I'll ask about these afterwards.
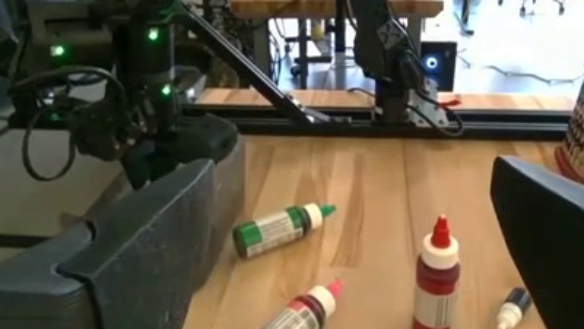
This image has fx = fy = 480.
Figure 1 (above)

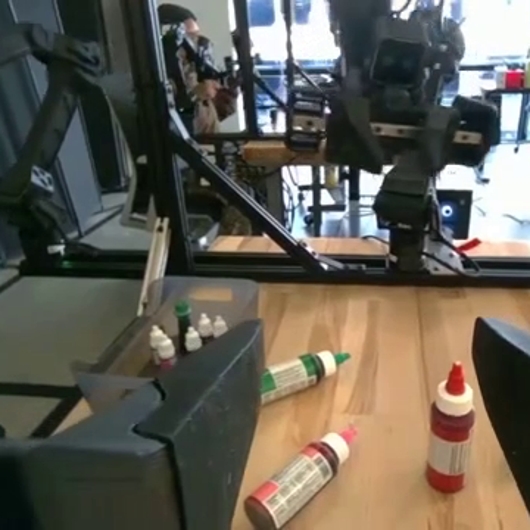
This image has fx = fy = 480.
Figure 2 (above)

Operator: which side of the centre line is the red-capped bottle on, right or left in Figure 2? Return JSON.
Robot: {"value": "right"}
